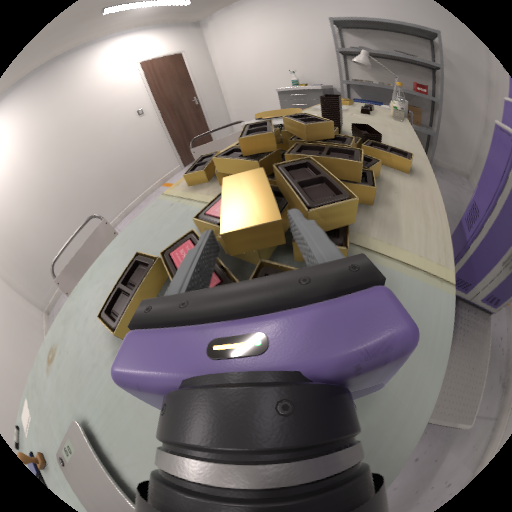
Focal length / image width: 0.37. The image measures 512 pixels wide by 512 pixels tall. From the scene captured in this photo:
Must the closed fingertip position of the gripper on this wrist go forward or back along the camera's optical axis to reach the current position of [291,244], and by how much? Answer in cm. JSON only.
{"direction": "forward", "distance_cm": 5.0}

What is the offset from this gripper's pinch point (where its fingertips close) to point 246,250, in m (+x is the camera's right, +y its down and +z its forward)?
(-0.006, 0.020, 0.008)

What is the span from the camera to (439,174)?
4.548 feet

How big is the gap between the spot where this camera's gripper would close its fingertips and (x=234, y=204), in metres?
0.038

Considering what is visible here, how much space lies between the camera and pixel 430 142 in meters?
1.384

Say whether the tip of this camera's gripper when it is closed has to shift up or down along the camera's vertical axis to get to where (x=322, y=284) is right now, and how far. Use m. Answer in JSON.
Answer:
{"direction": "down", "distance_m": 0.036}

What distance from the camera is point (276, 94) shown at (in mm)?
2194

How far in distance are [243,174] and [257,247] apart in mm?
115

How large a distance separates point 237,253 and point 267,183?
0.091 meters

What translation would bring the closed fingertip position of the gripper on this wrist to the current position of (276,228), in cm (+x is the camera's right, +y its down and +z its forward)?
(2.3, 0.0, -1.0)

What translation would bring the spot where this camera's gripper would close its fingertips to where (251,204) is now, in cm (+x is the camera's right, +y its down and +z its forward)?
(-0.1, -2.8, 0.6)

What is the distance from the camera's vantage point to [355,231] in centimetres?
22.4

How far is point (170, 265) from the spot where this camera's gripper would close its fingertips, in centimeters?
11.0

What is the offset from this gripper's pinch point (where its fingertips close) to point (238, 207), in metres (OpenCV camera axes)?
(-0.014, -0.025, 0.008)

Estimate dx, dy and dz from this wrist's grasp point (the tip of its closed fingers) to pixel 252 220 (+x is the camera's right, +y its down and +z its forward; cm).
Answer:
(0.1, -0.8, -1.1)

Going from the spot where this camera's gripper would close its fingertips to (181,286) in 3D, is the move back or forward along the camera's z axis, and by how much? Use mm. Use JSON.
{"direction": "back", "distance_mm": 79}

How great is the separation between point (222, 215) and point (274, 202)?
5.5cm

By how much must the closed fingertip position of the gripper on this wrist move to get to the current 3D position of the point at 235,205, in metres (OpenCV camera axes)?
(-0.018, -0.028, 0.011)

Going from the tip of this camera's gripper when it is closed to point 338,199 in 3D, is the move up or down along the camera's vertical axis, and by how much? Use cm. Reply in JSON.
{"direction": "up", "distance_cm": 3.1}

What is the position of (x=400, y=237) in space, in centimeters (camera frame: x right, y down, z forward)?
(19.4, -2.5, 20.0)
